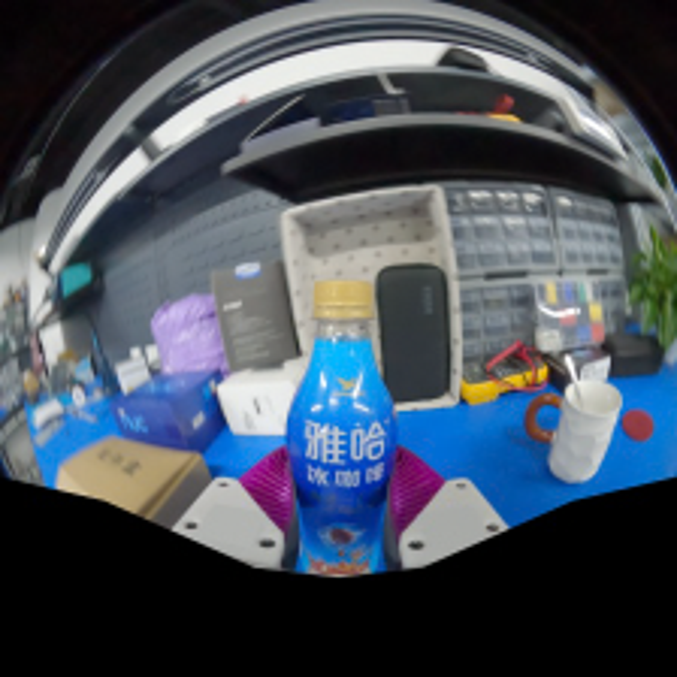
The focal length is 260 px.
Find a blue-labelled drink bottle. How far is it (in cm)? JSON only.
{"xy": [343, 427], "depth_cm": 9.3}
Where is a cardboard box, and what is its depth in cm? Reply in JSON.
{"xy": [173, 409], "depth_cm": 30.4}
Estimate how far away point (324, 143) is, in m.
0.31
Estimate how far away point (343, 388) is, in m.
0.10
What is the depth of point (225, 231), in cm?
66.4
